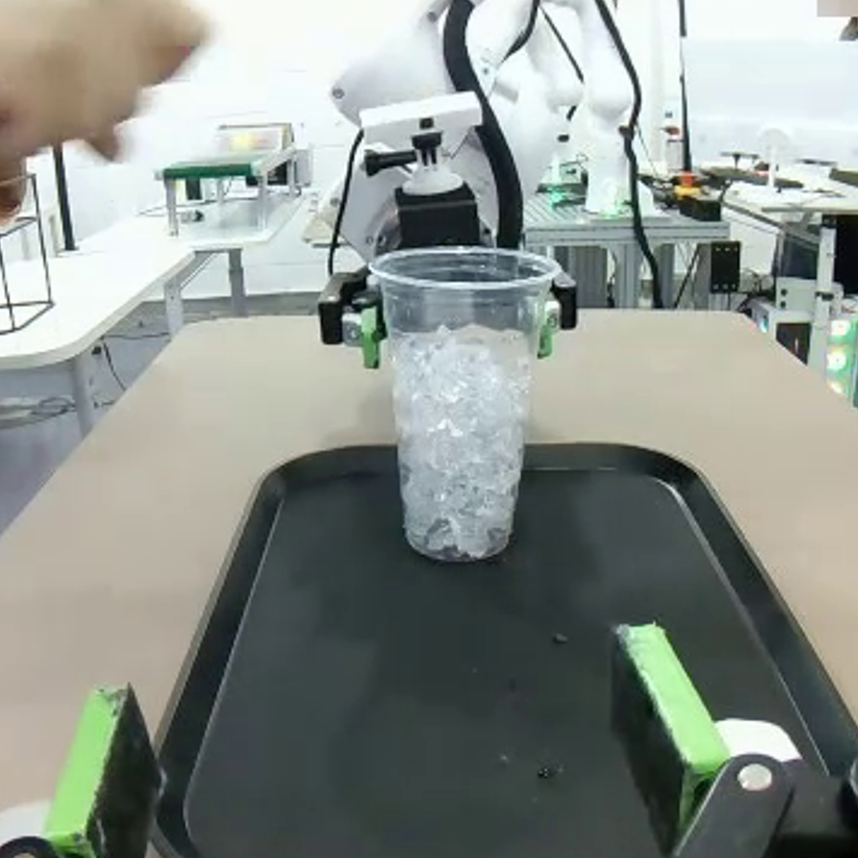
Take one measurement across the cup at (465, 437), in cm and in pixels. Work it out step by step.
True size ≈ 16.0 cm
Edge pixels: (465, 249), (465, 560)
Size in the image = 560 - 249 = 311 px
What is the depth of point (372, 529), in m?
0.482
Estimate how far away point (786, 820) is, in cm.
8.7
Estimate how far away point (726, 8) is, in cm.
306.2
